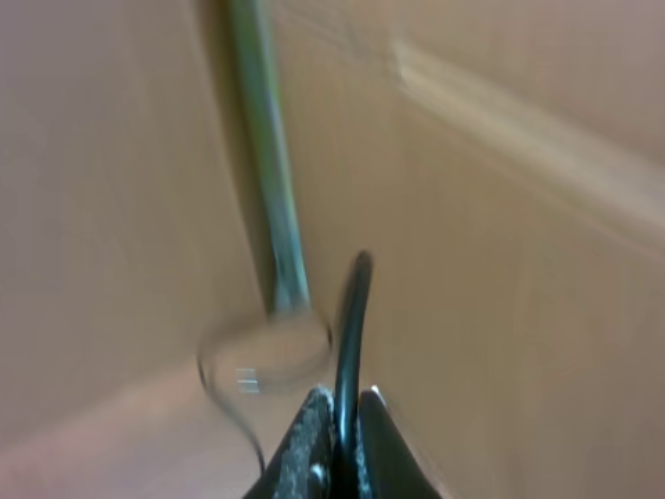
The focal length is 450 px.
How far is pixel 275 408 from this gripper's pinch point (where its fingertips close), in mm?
534

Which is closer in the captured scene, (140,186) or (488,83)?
(488,83)

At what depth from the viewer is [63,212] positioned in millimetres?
458

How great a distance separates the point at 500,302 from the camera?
12.04 inches

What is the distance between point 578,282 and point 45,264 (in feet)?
1.621

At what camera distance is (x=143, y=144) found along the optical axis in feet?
1.513

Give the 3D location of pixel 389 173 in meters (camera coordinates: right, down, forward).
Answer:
(0.048, -0.062, 0.367)

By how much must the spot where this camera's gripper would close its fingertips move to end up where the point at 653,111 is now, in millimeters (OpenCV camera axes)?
(126, -90, 79)

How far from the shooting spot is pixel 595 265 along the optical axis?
0.746 feet

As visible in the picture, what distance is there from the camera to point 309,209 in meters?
0.547

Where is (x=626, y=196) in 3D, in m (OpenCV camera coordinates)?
(0.135, -0.024, 0.198)

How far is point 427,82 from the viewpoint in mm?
285

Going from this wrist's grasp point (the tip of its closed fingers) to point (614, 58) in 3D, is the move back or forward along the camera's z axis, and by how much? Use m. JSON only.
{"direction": "forward", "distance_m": 0.085}

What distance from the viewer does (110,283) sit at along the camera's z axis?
0.528 meters

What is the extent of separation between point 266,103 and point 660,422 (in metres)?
0.450

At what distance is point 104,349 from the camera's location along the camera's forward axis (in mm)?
576

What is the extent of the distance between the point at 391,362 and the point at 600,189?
1.120ft

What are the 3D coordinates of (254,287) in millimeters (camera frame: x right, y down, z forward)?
(-110, 54, 647)

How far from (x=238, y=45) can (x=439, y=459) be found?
0.485 metres

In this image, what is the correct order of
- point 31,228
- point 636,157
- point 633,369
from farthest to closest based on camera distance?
point 31,228 → point 633,369 → point 636,157

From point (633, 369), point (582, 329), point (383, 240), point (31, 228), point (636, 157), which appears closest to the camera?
point (636, 157)

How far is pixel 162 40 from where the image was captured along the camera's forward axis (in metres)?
0.418

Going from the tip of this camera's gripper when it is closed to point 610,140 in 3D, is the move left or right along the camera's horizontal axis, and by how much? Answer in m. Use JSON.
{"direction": "right", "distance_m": 0.121}

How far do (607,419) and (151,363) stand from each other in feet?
1.826

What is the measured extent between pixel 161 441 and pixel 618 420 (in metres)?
0.516

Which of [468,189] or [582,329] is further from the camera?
[468,189]

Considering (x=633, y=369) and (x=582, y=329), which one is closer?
(x=633, y=369)
